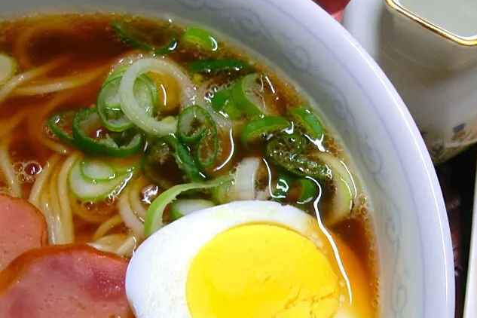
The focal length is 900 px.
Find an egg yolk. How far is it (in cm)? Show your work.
Position in the image: (261, 292)
Edges: (186, 288), (338, 295)
Apparent size = sqrt((338 - 186)^2 + (295 - 288)^2) = 152 px
True size ≈ 3.5 cm
Distance = focal length * true size / apparent size = 900 * 3.5 / 152 = 20.7 cm
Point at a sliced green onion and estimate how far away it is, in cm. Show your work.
Position in the image: (169, 198)
Edges: (144, 225), (227, 176)
Apparent size = sqrt((227 - 144)^2 + (225 - 176)^2) = 96 px
True size ≈ 2.4 cm
Distance = focal length * true size / apparent size = 900 * 2.4 / 96 = 22.5 cm
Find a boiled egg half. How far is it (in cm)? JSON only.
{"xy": [252, 294], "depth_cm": 20.8}
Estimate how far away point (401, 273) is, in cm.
21.0
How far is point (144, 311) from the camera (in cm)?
20.6
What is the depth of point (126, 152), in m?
0.228
